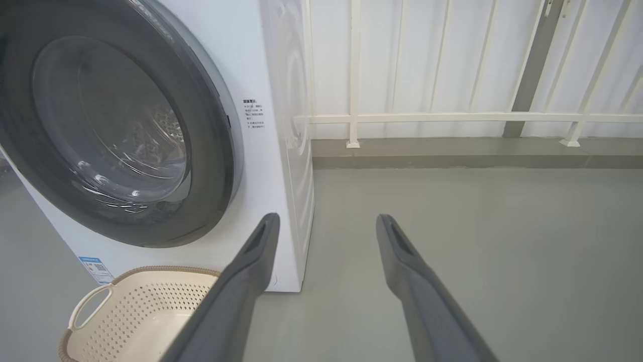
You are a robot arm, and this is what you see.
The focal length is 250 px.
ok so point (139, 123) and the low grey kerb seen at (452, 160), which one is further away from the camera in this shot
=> low grey kerb seen at (452, 160)
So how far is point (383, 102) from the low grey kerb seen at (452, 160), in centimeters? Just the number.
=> 47.4
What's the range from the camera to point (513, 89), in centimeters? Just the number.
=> 125.4
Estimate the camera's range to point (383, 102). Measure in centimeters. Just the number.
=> 133.4
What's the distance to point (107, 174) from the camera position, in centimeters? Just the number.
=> 52.5
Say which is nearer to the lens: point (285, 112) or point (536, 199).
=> point (285, 112)
